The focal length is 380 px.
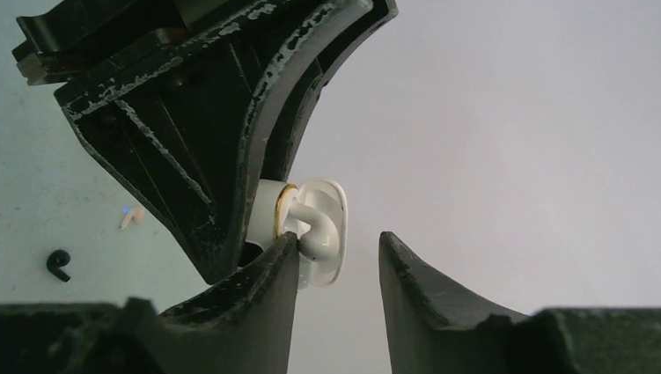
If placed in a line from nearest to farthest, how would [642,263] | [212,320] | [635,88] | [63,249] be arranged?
[212,320], [63,249], [642,263], [635,88]

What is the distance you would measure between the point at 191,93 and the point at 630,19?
3.045 ft

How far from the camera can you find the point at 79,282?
34.7 cm

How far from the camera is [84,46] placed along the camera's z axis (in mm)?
109

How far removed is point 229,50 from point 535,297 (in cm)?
74.3

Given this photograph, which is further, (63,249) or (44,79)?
(63,249)

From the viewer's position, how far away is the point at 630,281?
0.65 metres

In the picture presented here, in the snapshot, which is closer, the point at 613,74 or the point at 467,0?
the point at 613,74

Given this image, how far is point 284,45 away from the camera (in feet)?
0.31

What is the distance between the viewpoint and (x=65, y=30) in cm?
10.5

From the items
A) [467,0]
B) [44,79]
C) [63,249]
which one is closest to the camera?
[44,79]

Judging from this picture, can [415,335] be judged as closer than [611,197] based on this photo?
Yes

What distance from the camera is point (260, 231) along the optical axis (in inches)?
5.64

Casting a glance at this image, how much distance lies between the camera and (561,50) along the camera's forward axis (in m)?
0.75

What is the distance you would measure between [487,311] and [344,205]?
94mm

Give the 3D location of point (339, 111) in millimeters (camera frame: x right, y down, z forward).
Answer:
(20, -167, 841)

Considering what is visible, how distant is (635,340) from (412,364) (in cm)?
5.1

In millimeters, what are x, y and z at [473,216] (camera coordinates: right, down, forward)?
(280, 59, 733)

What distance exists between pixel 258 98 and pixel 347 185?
70.4 cm

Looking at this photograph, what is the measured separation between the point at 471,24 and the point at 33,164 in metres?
0.81

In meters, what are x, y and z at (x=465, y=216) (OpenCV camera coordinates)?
(0.264, 0.059, 0.737)

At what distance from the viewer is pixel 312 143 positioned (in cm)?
84.2

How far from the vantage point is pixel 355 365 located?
73.2cm
